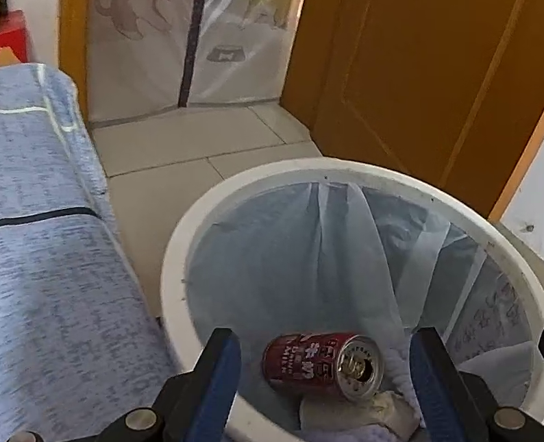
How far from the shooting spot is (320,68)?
4.344ft

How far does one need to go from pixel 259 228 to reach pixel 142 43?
1.116m

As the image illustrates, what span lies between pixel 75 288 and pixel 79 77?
2.810ft

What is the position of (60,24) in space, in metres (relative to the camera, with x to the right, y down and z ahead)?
(-0.476, -0.424, 0.769)

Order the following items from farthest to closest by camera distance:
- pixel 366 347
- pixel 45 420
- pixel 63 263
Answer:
1. pixel 366 347
2. pixel 63 263
3. pixel 45 420

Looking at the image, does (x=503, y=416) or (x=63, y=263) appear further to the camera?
(x=63, y=263)

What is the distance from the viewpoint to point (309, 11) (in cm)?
132.2

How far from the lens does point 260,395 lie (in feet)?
1.023

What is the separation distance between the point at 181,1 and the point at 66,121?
0.999m

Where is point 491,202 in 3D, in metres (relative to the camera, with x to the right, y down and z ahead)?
(0.392, -0.034, 0.684)

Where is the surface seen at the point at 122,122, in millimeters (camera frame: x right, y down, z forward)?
(-500, -323, 1313)

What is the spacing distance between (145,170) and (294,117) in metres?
0.629

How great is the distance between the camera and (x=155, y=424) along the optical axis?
7.6 centimetres

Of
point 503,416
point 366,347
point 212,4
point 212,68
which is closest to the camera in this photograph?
point 503,416

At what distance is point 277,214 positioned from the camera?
0.308 m

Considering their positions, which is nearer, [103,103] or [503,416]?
[503,416]

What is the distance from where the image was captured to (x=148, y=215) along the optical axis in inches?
40.01

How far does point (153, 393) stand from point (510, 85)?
71.3cm

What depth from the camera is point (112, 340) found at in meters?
0.176

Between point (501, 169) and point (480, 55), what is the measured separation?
22.2 centimetres

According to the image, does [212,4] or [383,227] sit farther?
[212,4]

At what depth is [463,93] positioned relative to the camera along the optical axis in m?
0.732

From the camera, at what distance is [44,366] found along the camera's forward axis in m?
0.156
